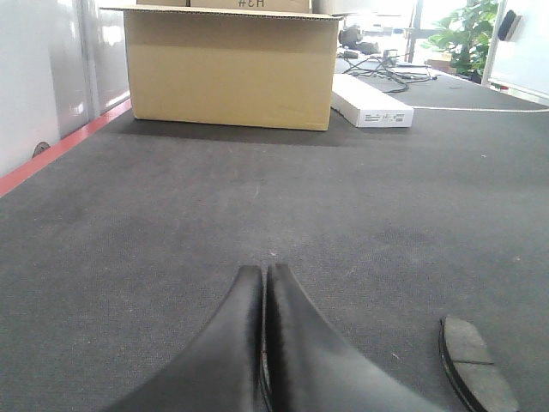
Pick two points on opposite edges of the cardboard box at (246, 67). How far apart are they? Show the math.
Actual span: about 44.6 cm
Edge pixels: (128, 61), (332, 73)
Apparent span = sqrt((332 - 128)^2 + (73 - 61)^2) = 204 px
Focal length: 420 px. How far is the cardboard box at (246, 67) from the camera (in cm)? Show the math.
Depth = focal length * actual span / apparent span = 420 * 44.6 / 204 = 91.8 cm
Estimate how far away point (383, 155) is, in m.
0.827
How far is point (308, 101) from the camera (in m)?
0.951
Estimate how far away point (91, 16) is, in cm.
102.0
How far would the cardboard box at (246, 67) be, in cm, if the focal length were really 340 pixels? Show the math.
Depth = focal length * actual span / apparent span = 340 * 44.6 / 204 = 74.3 cm
